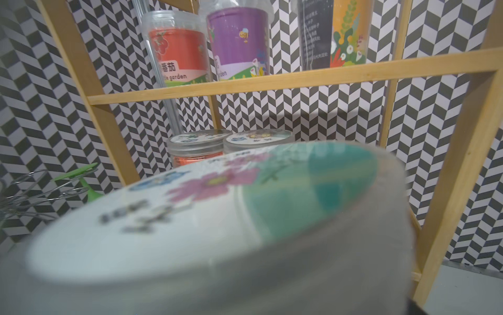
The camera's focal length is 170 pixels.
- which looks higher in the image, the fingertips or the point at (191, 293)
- the fingertips
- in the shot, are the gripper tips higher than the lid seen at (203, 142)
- nope
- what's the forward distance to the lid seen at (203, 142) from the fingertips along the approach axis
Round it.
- about 0.13 m
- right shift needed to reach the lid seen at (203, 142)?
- nope
